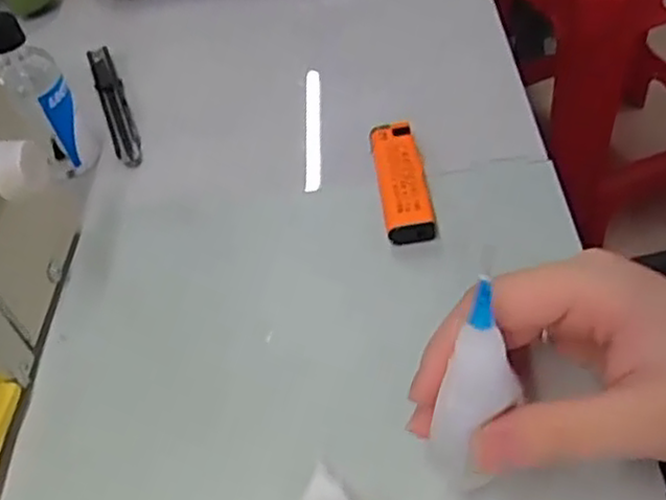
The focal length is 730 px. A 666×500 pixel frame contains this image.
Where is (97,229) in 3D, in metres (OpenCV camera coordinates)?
(-0.126, -0.011, 0.392)

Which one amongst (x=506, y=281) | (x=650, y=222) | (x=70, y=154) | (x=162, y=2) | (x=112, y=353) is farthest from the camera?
(x=650, y=222)

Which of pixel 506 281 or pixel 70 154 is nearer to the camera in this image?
pixel 506 281

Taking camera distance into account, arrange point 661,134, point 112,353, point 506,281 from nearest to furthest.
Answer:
1. point 506,281
2. point 112,353
3. point 661,134

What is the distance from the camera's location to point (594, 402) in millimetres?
230

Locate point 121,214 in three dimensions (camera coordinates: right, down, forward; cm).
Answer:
(-11.4, -1.9, 39.6)

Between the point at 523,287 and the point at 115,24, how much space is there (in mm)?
408

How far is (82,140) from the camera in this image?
0.438 m

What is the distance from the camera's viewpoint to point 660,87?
1406 millimetres

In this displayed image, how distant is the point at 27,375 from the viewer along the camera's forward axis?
32.4 centimetres

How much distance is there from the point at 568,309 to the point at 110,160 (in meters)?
0.289

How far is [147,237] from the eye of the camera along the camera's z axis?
37.8cm

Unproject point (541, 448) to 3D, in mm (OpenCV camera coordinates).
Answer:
(65, 62, 231)

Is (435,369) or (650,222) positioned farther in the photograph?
(650,222)

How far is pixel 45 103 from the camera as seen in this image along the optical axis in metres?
0.390

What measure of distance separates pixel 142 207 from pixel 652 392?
0.897 feet

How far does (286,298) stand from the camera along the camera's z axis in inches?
13.42

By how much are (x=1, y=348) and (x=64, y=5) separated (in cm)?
35.4

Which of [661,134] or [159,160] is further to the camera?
[661,134]

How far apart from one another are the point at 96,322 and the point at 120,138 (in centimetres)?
13.5

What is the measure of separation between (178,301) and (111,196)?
101mm

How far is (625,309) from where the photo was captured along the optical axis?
0.769ft

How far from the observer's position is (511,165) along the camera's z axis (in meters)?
0.375
